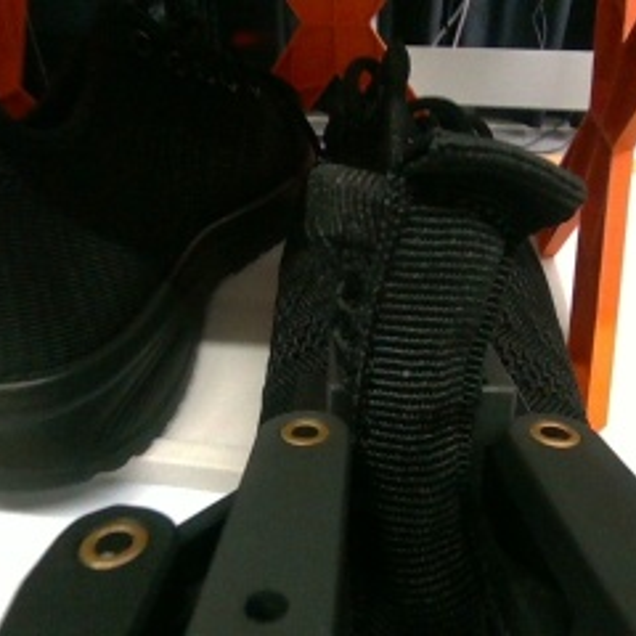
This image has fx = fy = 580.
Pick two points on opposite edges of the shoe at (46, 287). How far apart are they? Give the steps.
Physical span: about 12.0 cm
Edges: (46, 96), (46, 486)
Apparent span = 486 - 96 = 390 px
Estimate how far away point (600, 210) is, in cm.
19.0
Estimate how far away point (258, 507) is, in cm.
6.1
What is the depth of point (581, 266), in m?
0.204
